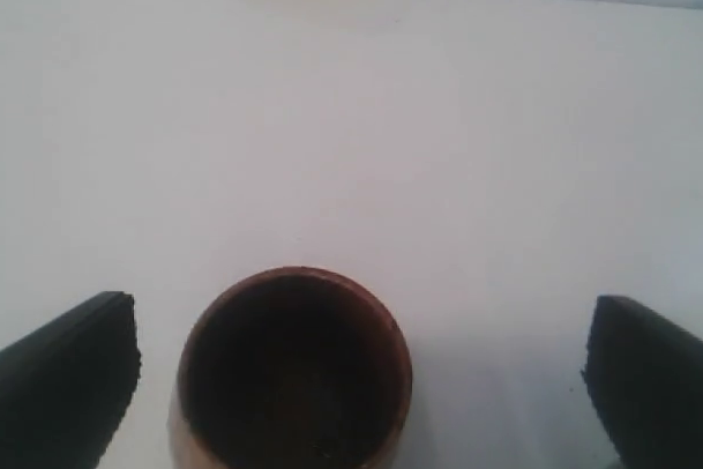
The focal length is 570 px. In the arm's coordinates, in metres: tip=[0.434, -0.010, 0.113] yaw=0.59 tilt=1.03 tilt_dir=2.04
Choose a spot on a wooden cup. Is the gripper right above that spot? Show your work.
Wooden cup: at (292, 385)
Where the gripper would land: (294, 454)
Gap right in the image ≈ -0.003 m
Gap up in the image ≈ 0.025 m
Image right, in the arm's axes = (cos(yaw), sin(yaw)) = (cos(0.59), sin(0.59)) = (0.831, 0.556)
Image up, in the arm's axes = (-sin(yaw), cos(yaw)) = (-0.556, 0.831)
Move = gap right * image right + gap up * image up = -0.003 * (0.831, 0.556) + 0.025 * (-0.556, 0.831) = (-0.016, 0.019) m
Target = tip + move = (0.434, -0.010) + (-0.016, 0.019) = (0.418, 0.009) m
Length of the move = sqrt((-0.016)^2 + 0.019^2) = 0.025 m
Lined up (within 0.02 m)? 0.025 >= 0.02, so no
